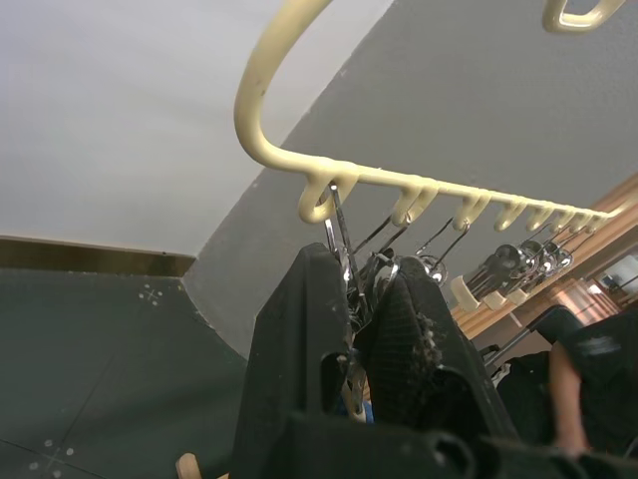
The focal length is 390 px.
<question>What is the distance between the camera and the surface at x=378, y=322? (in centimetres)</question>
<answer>Its depth is about 8.2 centimetres.</answer>
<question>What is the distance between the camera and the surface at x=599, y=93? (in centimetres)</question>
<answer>Its depth is about 64.3 centimetres.</answer>
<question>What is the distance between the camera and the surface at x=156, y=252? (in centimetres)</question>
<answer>Its depth is about 111.3 centimetres.</answer>
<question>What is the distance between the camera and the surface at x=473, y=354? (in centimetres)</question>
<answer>Its depth is about 6.8 centimetres.</answer>
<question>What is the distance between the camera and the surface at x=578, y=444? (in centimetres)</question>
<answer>Its depth is about 85.3 centimetres.</answer>
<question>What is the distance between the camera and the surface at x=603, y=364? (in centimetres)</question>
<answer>Its depth is about 87.1 centimetres.</answer>
